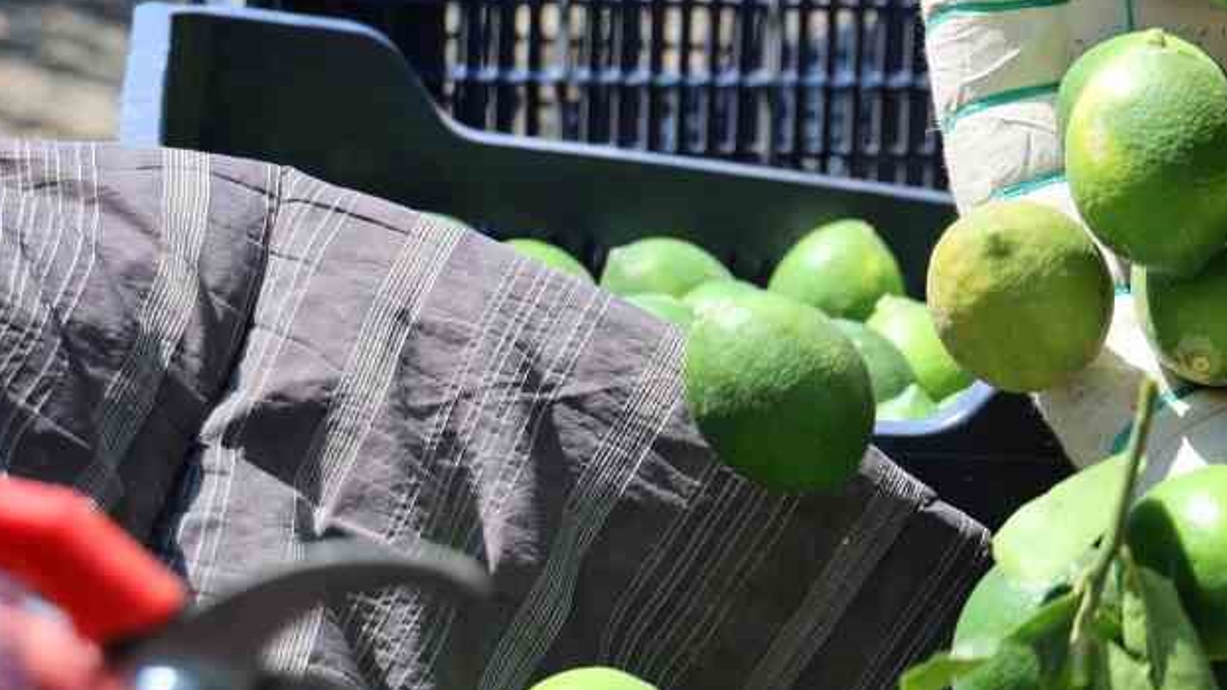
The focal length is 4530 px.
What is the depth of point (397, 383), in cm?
126.5
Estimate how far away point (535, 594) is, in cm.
126.3
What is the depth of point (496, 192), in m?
1.576
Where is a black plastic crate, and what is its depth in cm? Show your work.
Pixel: (545, 196)
Edges: (137, 24), (1066, 460)
Apparent size = √((1066 − 137)² + (460 − 24)²) = 1026 px
Actual size ≈ 35.1 cm
Depth = focal length × actual size ÷ apparent size = 4530 × 35.1 ÷ 1026 = 155.0 cm
